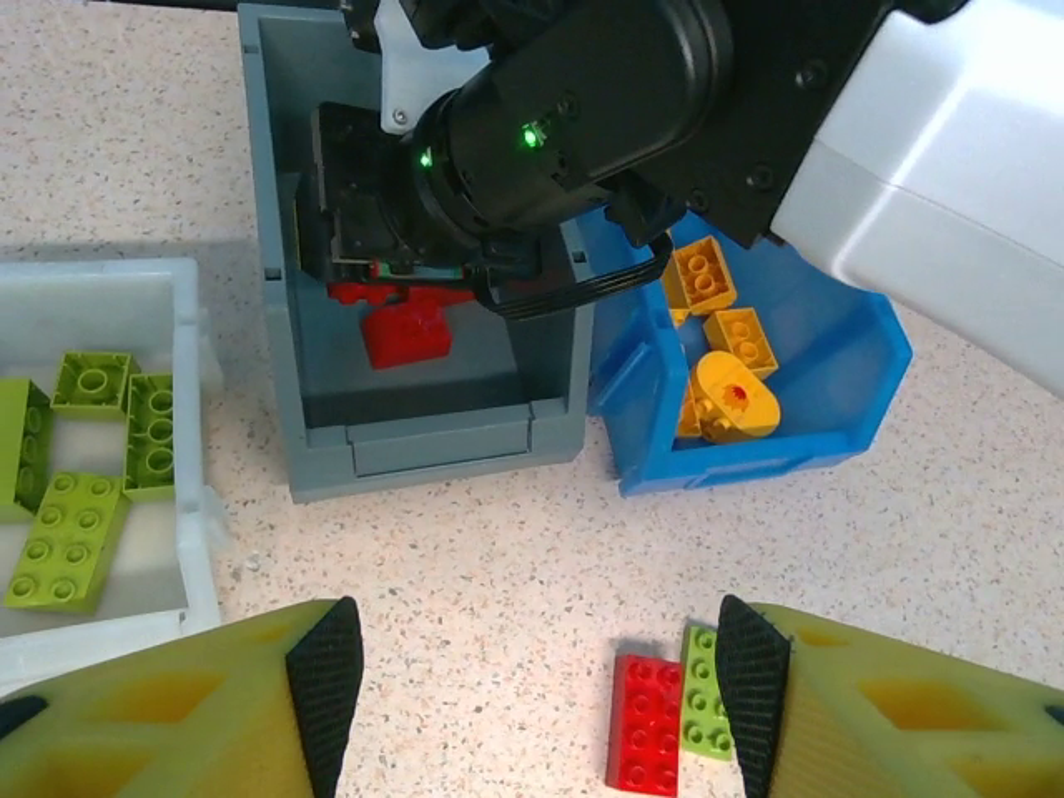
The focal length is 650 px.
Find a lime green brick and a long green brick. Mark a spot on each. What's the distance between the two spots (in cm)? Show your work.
Lime green brick: at (72, 544), depth ≈ 29.5 cm
Long green brick: at (24, 403), depth ≈ 30.6 cm
Difference in the image plane ≈ 7.2 cm
Depth difference = 30.6 - 29.5 = 1.1 cm
Straight-line distance = sqrt(difference in the image plane^2 + depth difference^2) = sqrt(7.2^2 + 1.1^2) = 7.3 cm
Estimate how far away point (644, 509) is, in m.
0.40
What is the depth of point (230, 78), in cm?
46.1
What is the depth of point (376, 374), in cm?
38.9
